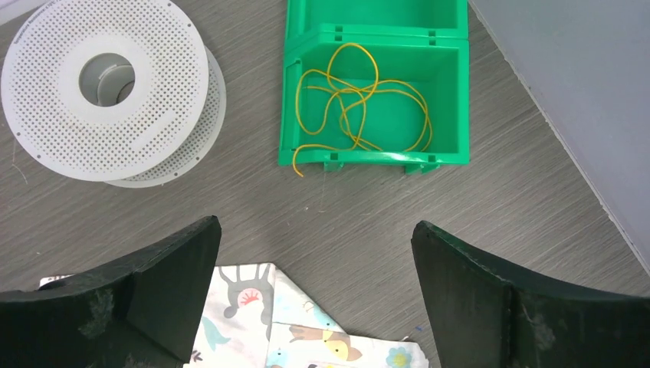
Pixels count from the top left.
Give the horizontal offset in the image from the fingertips to the white spool seen at (91,45). Answer in cm. Answer: Around 22.0 cm left.
Along the line the hand is pointing, how far ahead of the fingertips does the white spool seen at (91,45) lie in cm? Answer: Around 23.1 cm to go.
